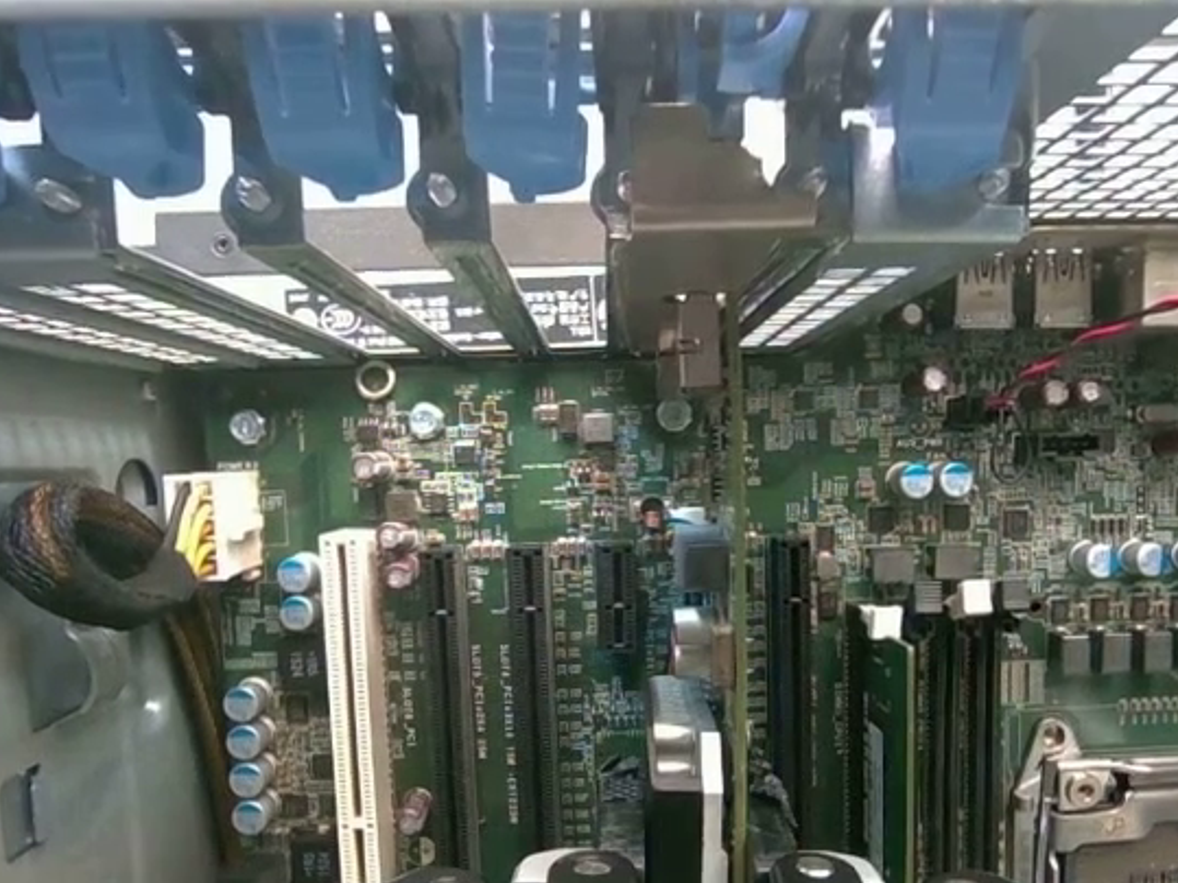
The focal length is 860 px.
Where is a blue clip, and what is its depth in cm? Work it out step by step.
Position in the image: (307, 95)
Edge pixels: (260, 121), (389, 88)
Span in the image = sqrt((389 - 260)^2 + (121 - 88)^2) = 133 px
True span: about 1.2 cm
Distance = focal length * true span / span in the image = 860 * 1.2 / 133 = 7.8 cm
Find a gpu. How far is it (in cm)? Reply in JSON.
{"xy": [685, 807], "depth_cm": 12.5}
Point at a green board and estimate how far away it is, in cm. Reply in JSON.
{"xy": [580, 438], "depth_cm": 20.4}
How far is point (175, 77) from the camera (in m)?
0.083
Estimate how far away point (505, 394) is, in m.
0.203
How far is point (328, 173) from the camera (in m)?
0.085
